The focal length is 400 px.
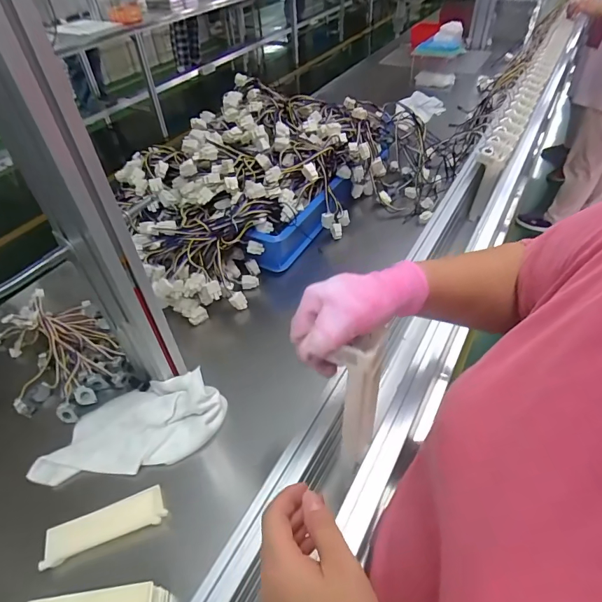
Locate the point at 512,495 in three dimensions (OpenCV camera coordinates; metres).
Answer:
(0.112, 0.103, 0.213)

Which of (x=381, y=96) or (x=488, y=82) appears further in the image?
(x=381, y=96)

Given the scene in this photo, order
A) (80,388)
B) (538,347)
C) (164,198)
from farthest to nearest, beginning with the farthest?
(164,198) → (80,388) → (538,347)

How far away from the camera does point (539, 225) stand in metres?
2.084

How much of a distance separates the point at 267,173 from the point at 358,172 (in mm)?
252

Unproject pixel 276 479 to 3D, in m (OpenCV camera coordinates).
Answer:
(-0.024, 0.175, 0.393)

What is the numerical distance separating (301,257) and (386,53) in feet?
4.708

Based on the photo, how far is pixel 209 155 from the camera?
76.1 cm

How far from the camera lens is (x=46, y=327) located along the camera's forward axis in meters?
0.629

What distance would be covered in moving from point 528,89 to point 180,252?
0.934 metres

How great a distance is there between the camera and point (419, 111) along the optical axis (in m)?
1.320

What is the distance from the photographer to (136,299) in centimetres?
50.9

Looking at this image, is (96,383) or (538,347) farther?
(96,383)

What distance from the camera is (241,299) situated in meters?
0.736

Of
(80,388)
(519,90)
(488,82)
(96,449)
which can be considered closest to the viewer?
(96,449)

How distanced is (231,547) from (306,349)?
18.9 centimetres

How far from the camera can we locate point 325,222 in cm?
86.2

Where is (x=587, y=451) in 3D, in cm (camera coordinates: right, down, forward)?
(13.7, 7.2, 19.3)

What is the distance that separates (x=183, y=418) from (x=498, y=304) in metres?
0.430

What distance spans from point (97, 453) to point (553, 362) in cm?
55.8

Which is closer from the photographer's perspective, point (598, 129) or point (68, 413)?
point (68, 413)

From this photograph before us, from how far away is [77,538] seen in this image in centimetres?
46.9

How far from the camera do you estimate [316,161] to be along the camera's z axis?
81.8cm
